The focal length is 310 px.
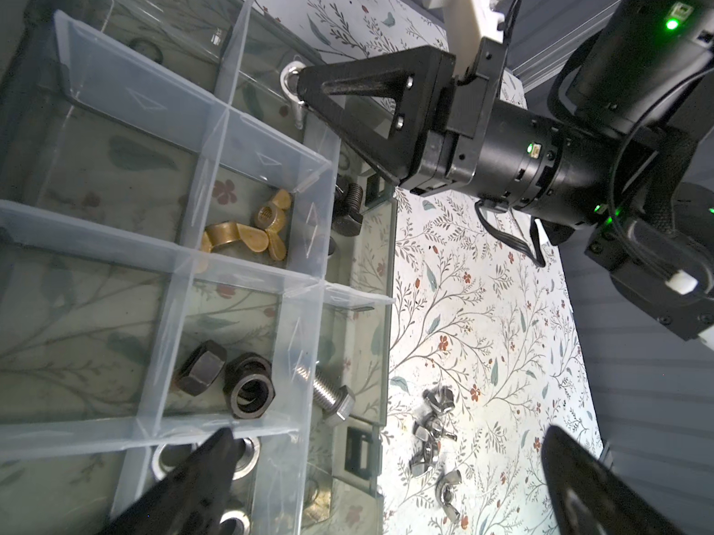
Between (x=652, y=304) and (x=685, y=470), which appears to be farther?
(x=685, y=470)

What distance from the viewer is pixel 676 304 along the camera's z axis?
5.92 inches

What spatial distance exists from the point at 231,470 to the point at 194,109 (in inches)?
6.28

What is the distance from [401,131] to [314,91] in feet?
0.180

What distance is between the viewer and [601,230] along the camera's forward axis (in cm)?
16.9

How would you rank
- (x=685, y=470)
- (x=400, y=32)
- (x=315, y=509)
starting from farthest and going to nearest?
(x=685, y=470)
(x=400, y=32)
(x=315, y=509)

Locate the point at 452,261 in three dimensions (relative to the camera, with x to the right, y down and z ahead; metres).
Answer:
(0.115, -0.007, 0.357)

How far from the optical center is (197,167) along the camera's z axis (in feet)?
0.671

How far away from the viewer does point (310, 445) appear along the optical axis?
0.221m

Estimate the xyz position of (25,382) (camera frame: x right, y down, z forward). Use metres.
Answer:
(-0.144, 0.047, 0.151)

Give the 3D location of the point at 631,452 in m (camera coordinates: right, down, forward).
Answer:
(0.538, 0.338, 0.549)

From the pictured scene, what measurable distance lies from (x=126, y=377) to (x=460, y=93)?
8.44 inches

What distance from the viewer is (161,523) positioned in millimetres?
69

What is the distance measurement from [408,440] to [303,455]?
0.503 feet

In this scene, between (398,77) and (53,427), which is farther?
(398,77)

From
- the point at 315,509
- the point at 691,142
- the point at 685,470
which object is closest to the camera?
the point at 691,142

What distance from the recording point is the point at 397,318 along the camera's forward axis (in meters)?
0.292

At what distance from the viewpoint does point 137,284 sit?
0.180 meters

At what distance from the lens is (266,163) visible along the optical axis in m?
0.206

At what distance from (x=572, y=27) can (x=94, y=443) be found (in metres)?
0.781

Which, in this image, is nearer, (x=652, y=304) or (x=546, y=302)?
(x=652, y=304)

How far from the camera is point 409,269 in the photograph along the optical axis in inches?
12.27

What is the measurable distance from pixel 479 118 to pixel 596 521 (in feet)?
0.485
